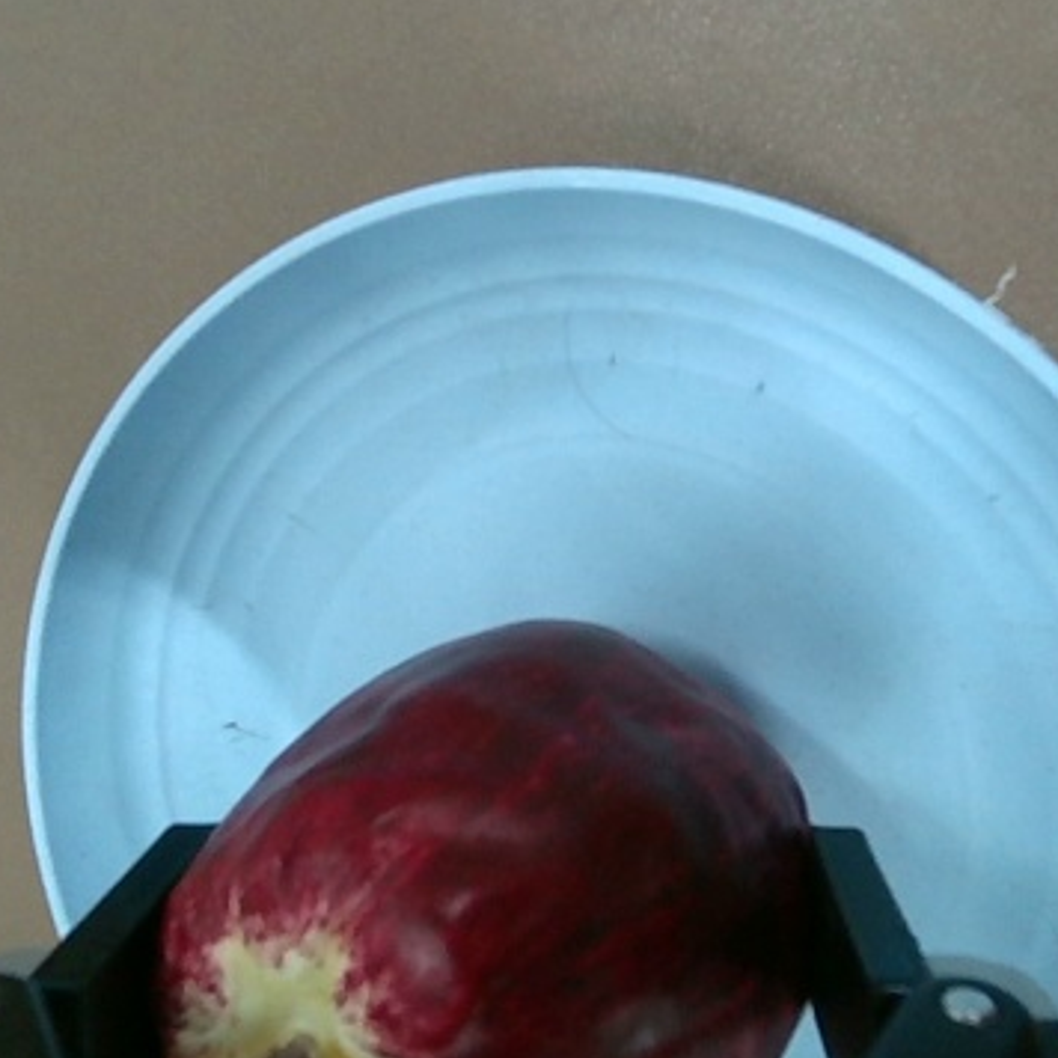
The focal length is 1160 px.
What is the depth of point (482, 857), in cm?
11.7
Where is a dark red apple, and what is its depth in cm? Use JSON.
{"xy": [494, 925], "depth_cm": 11.4}
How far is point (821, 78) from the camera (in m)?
0.173
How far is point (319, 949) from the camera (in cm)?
11.4
